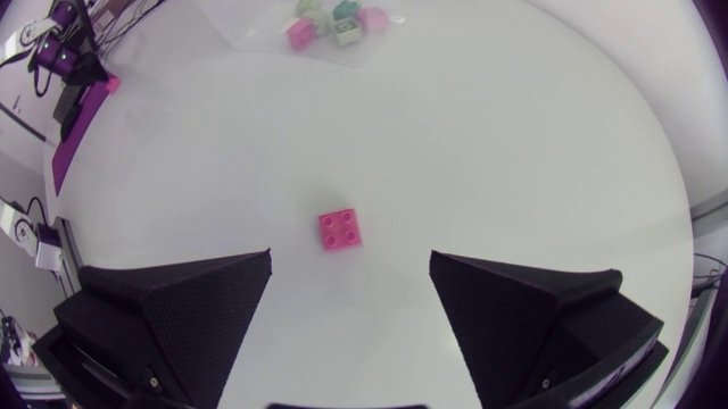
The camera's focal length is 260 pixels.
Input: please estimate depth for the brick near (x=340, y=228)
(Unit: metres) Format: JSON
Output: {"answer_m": 0.215}
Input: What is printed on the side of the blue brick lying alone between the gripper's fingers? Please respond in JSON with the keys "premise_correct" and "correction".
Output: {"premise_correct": false, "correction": "The brick lying alone between the fingers is pink, not blue, and no printing is visible on it."}
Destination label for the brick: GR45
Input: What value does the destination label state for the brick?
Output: The destination label states GR45.
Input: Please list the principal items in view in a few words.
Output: Toy bricks, white table, black gripper fingers, cables.
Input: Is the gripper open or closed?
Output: The gripper is open.
